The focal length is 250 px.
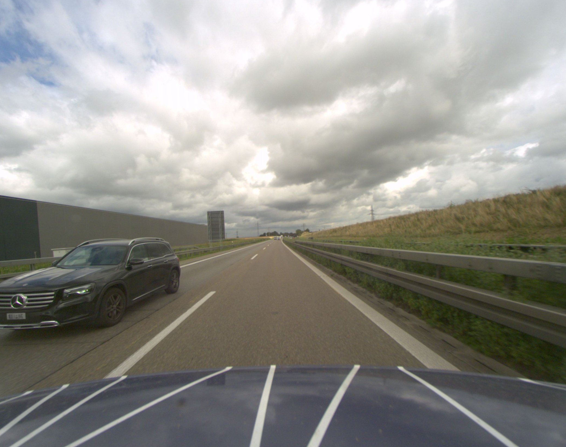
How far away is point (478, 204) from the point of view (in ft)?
115

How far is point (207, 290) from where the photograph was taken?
8.18 meters

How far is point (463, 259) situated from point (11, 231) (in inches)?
3042

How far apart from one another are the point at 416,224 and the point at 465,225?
12905 mm

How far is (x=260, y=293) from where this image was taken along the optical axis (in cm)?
745

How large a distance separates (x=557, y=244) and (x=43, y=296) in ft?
97.3

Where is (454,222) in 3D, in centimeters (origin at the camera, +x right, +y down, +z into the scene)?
(2341, -7, 3510)

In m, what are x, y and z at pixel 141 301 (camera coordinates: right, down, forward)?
(-3.26, 1.79, 5.43)

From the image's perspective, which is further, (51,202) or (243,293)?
(51,202)

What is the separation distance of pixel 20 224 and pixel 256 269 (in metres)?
69.6

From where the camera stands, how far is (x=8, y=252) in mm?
49906

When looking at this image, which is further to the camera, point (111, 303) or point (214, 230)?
point (214, 230)

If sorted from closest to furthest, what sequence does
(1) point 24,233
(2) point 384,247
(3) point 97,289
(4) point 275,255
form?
(3) point 97,289
(2) point 384,247
(4) point 275,255
(1) point 24,233

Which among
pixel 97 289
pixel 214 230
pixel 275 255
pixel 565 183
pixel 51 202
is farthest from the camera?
pixel 51 202

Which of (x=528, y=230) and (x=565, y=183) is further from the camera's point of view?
(x=565, y=183)

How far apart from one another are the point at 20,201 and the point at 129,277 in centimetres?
7378

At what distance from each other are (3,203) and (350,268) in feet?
243

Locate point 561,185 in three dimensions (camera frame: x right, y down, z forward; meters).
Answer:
(28.03, -3.69, 26.60)

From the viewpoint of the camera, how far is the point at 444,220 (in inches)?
1494

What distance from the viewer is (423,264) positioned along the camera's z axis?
4.61 meters

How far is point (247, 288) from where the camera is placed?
8.14m

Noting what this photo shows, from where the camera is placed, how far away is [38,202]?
57.7 m

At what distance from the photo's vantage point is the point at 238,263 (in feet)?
55.0
